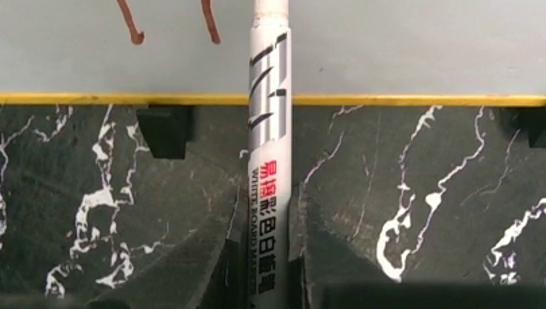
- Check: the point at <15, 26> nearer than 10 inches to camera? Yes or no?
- Yes.
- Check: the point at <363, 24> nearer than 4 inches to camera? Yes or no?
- No.
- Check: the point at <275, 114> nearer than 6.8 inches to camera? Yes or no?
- Yes.
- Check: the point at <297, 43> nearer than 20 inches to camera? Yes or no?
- Yes.
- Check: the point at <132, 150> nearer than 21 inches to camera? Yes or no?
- Yes.
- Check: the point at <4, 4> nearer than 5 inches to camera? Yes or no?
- No.
